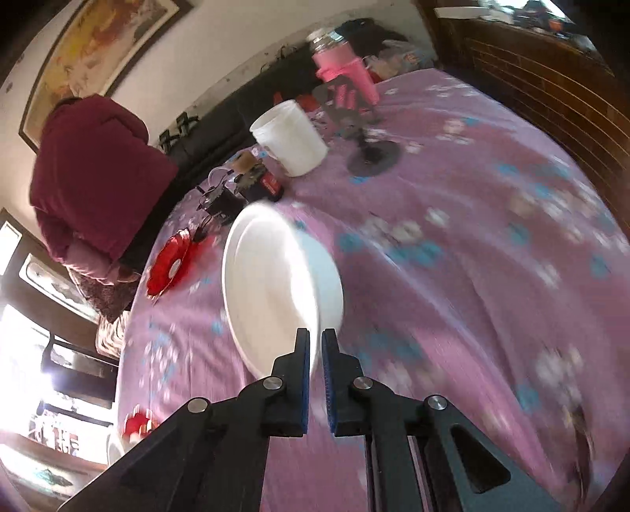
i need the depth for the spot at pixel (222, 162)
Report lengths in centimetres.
Approx. 133.6 cm.
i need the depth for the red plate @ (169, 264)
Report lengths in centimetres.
Approx. 47.3 cm.
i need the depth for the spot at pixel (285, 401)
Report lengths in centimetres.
Approx. 7.7 cm.
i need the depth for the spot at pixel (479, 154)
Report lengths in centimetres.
Approx. 20.6 cm.
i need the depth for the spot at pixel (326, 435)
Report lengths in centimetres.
Approx. 16.7 cm.
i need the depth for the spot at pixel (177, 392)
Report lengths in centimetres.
Approx. 27.8 cm.
